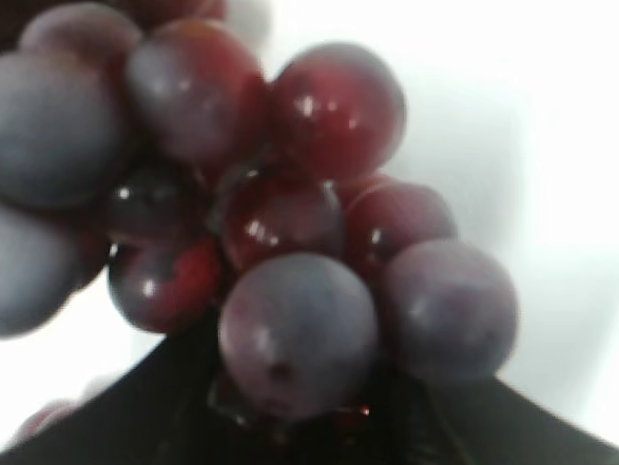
What's the z-distance of the grape seen at x=287, y=228 from the camera? (in cm)

8.9

Are the camera and the spot at pixel x=404, y=3 more than 30 cm apart?

no

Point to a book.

no book in this image

